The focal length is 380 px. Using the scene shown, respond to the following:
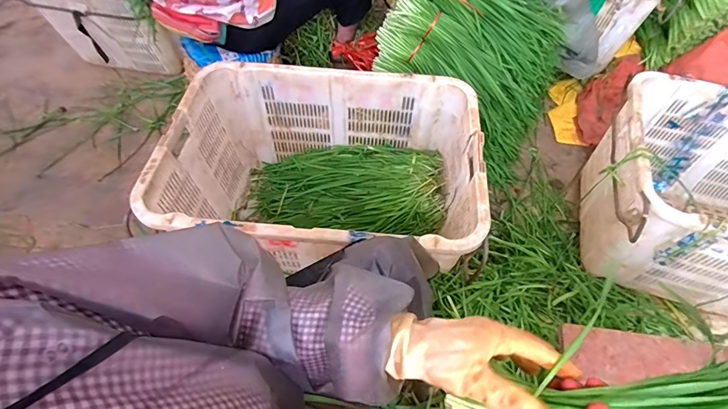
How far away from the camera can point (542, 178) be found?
121.6 centimetres

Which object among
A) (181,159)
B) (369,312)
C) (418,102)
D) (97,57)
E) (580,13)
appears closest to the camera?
(369,312)

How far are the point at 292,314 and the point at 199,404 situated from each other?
4.87 inches

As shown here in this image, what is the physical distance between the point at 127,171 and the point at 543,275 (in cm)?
125.3

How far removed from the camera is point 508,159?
118.1 cm

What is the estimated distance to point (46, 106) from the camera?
132.6 centimetres

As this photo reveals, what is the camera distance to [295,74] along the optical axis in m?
0.930

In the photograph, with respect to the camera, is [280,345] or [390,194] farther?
[390,194]

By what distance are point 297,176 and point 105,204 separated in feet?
2.049

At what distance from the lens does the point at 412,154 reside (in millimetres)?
1073

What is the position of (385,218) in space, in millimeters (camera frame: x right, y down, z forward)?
(59, 37, 1024)

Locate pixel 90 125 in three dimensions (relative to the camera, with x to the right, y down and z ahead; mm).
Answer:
(-922, -266, 1290)

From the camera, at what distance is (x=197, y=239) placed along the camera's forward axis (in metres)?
0.361

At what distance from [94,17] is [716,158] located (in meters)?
1.891

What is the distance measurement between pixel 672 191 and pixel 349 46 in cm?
114.8

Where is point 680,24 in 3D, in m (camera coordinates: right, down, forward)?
(1.115, -0.633, 1.341)

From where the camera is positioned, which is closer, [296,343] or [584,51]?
[296,343]

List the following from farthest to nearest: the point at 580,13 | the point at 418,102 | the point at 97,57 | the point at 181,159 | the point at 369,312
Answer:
1. the point at 97,57
2. the point at 580,13
3. the point at 418,102
4. the point at 181,159
5. the point at 369,312

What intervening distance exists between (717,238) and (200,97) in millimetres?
1116

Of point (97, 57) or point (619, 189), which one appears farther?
point (97, 57)

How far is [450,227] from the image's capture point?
0.931 meters

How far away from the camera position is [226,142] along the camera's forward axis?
106.2cm

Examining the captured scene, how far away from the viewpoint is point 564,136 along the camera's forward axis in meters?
1.294
